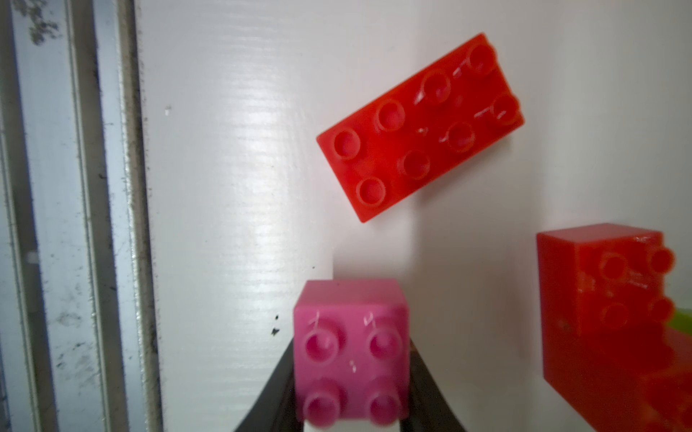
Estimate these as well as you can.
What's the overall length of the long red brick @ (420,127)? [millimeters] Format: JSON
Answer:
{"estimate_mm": 62}
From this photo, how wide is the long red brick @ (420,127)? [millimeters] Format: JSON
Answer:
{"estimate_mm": 31}
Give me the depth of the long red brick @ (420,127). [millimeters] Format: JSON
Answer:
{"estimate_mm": 79}
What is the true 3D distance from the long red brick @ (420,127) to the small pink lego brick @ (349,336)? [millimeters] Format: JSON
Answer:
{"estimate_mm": 64}
